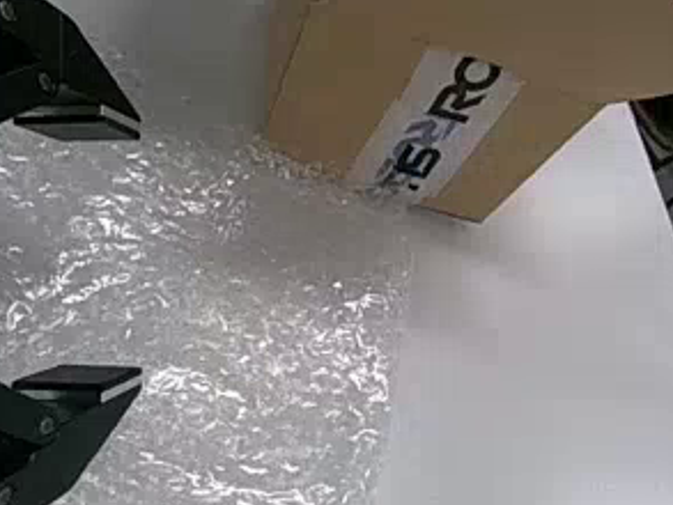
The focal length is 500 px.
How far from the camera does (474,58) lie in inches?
9.42

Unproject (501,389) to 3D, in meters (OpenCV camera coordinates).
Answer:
(0.092, 0.076, 0.273)

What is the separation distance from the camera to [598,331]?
1.091ft

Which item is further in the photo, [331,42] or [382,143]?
[382,143]

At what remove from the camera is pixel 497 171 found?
30.6 centimetres

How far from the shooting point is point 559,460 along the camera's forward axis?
26.2 centimetres

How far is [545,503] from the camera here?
0.244 metres

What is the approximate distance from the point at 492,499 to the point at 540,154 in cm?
19.2

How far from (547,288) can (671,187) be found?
268.1cm

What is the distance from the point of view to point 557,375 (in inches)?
11.65

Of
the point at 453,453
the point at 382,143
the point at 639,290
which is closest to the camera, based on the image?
the point at 453,453

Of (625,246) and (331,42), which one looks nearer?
(331,42)

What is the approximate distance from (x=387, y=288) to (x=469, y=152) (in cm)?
9.4

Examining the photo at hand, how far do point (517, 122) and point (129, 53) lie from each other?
9.26 inches

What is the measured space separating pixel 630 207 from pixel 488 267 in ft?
0.691

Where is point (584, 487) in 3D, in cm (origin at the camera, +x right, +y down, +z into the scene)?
(13.2, 12.5, 25.9)

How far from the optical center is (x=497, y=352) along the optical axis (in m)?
0.286

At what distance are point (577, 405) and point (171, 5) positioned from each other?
14.48 inches

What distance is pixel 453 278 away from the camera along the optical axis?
1.001 feet

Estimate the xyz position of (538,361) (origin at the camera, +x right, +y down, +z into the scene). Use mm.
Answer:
(122, 66, 295)

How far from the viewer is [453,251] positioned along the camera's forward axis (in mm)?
319

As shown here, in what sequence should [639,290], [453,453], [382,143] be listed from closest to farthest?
[453,453] → [382,143] → [639,290]
